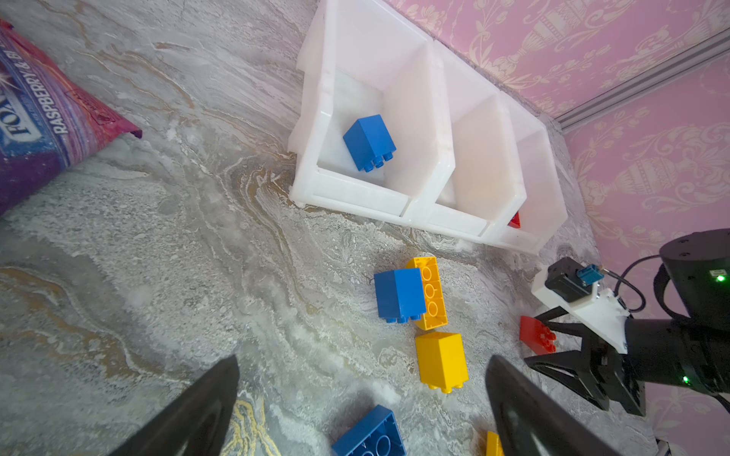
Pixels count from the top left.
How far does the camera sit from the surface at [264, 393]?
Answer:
17.7 cm.
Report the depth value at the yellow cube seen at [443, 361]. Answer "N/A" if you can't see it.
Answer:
22.9 cm.
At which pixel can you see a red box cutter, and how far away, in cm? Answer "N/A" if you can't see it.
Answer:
N/A
